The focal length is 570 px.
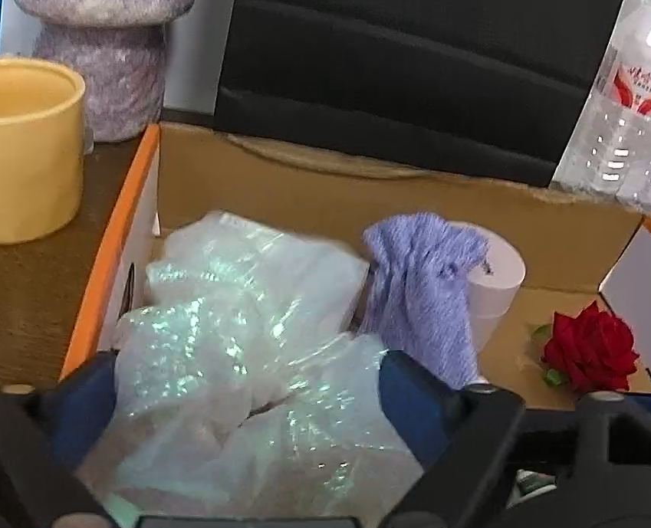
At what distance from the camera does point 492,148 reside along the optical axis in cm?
39.2

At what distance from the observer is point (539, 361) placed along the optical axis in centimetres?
31.3

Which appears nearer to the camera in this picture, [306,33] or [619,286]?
[306,33]

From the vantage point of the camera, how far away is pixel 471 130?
38.2 cm

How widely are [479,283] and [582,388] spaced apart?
0.093 meters

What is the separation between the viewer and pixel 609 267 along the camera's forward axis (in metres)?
0.376

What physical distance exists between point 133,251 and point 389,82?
0.693 ft

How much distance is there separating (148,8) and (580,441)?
345 mm

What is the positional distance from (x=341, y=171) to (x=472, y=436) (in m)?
0.228

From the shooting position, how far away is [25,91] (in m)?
0.299

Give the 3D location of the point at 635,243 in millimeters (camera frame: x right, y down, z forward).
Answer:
(218, -10, 359)

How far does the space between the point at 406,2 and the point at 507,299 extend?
0.189 metres

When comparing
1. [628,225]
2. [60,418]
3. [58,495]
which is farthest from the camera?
[628,225]

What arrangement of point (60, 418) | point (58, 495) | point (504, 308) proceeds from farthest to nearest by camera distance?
point (504, 308), point (60, 418), point (58, 495)

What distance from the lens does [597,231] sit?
1.157ft

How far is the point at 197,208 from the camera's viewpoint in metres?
0.303

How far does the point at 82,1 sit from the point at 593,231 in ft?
1.182

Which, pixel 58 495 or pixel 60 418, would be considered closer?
pixel 58 495

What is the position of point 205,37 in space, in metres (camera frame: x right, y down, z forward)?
(-0.097, -0.187, 0.441)

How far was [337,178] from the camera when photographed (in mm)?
303

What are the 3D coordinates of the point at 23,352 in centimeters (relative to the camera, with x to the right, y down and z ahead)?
(-13.3, 4.2, 22.8)

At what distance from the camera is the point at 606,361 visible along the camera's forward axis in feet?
0.928
